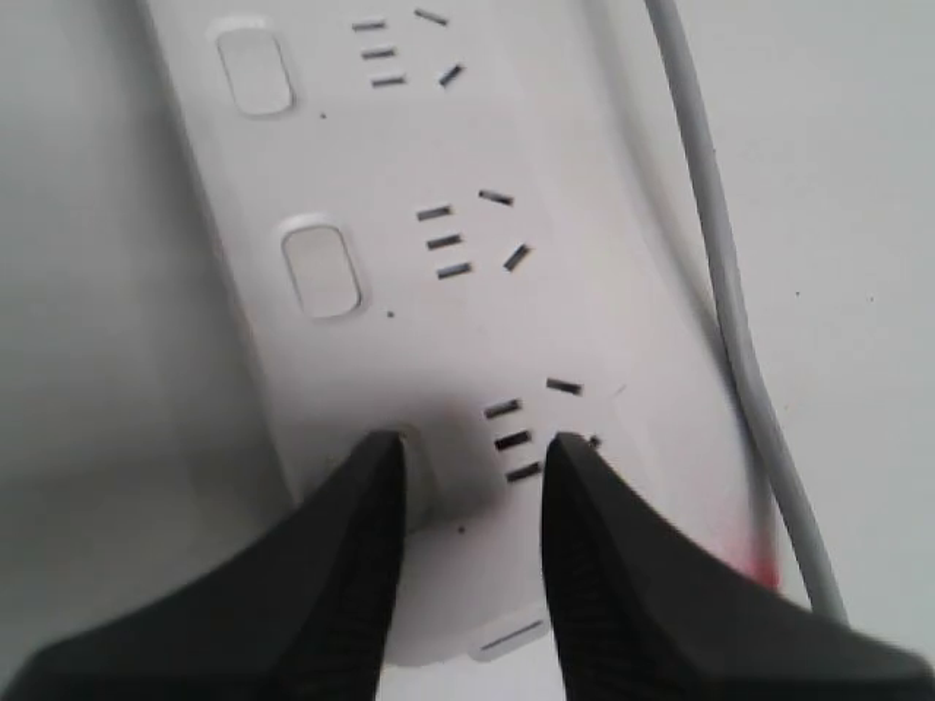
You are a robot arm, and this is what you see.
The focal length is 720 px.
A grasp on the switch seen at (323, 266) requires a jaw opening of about 12 millimetres.
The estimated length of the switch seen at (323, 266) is 19 millimetres.
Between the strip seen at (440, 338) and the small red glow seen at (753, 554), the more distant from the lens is the small red glow.
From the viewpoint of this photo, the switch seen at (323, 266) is 137 millimetres away.
